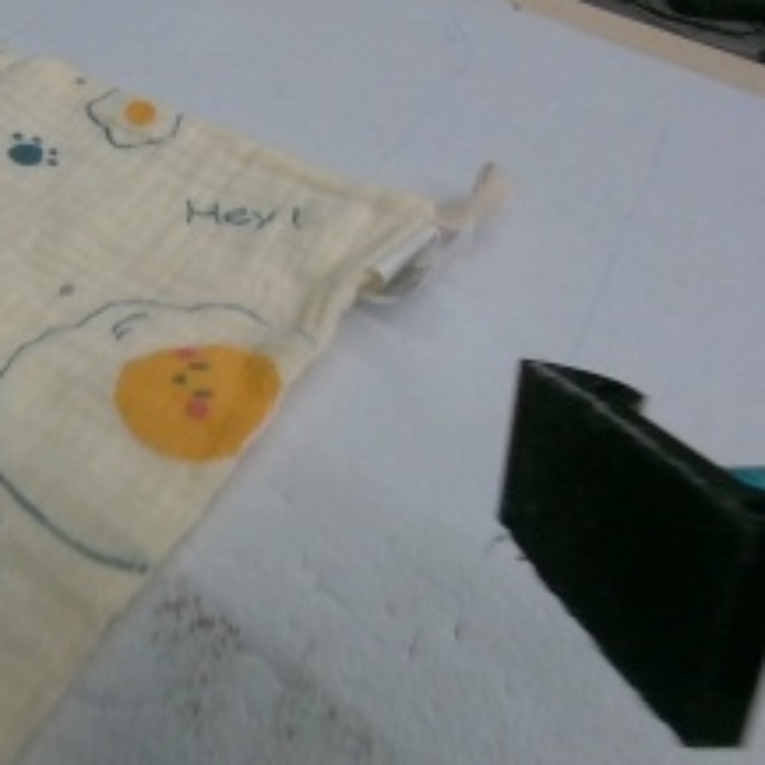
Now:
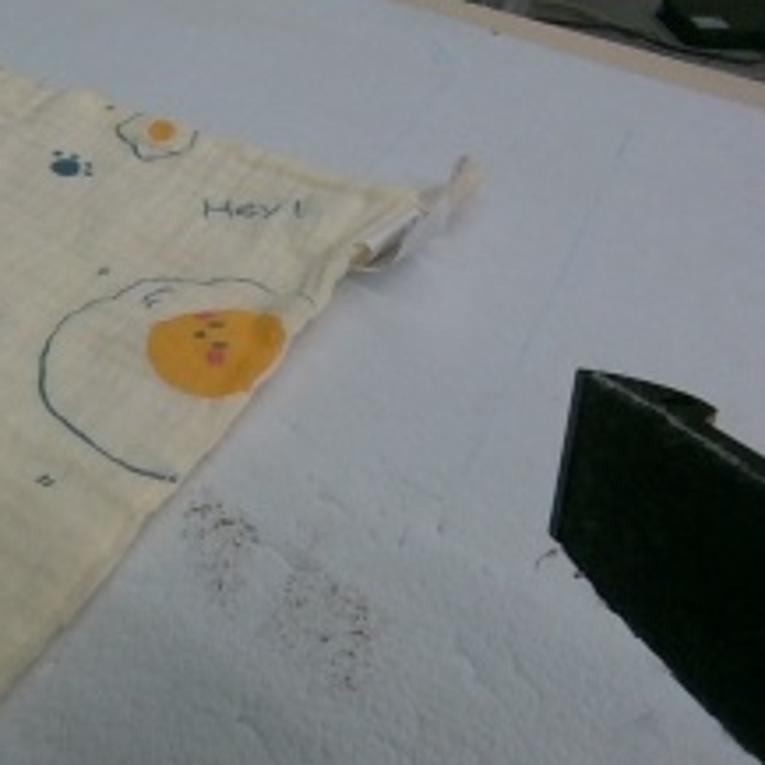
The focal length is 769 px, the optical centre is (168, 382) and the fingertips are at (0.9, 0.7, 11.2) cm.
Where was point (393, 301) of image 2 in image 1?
[405, 338]
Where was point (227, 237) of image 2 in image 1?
[213, 251]
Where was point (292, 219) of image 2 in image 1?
[290, 230]
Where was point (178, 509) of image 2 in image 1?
[147, 606]
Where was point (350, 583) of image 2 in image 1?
[351, 706]
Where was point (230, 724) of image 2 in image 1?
out of view
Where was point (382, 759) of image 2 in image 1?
out of view
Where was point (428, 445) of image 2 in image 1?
[444, 525]
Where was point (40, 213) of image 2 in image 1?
out of view
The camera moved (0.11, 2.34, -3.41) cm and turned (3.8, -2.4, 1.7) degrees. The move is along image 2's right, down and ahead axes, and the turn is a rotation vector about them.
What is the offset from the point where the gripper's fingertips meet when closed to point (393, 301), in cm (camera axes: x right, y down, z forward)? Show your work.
Same point in image 1: (405, 338)
Lens distortion: small
Corrected for the turn = (405, 338) rotated by (-3.8, 2.4, -1.7) degrees = (440, 381)
Parallax in y = 381 - 301 = 80 px
Pixels from centre = 381 - 382 = -1 px
Depth = (focal length * move down - pixels from centre * move ahead) / parallax = (769 * 2.34 - (-1) * (-3.41)) / 80 = (1799.46 - 3.41) / 80 = 1796.05 / 80 = 22.5 cm
Right of the camera = (x - centre x) * depth / focal length = (393 - 168) * 22.5 / 769 = 6.6 cm
Down from the camera = (y - centre y) * depth / focal length = (301 - 382) * 22.5 / 769 = -2.4 cm
Offset = (right, down, depth) - fingertips = (6.6, -2.4, 22.5) - (0.9, 0.7, 11.2) = (5.7, -3.1, 11.3) cm
If I closed now, would that point be between the fingertips? no
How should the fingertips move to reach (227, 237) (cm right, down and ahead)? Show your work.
Same point in image 1: (213, 251)
Lens distortion: small
Corrected for the turn = (213, 251) rotated by (-3.8, 2.4, -1.7) degrees = (242, 301)
Parallax in y = 301 - 237 = 64 px
Pixels from centre = 301 - 382 = -81 px
Depth = (focal length * move down - pixels from centre * move ahead) / parallax = (769 * 2.34 - (-81) * (-3.41)) / 64 = (1799.46 - 276.21) / 64 = 1523.25 / 64 = 23.8 cm
Right of the camera = (x - centre x) * depth / focal length = (227 - 168) * 23.8 / 769 = 1.8 cm
Down from the camera = (y - centre y) * depth / focal length = (237 - 382) * 23.8 / 769 = -4.5 cm
Offset = (right, down, depth) - fingertips = (1.8, -4.5, 23.8) - (0.9, 0.7, 11.2) = (0.9, -5.2, 12.6) cm
If I closed now, would that point be between the fingertips? no
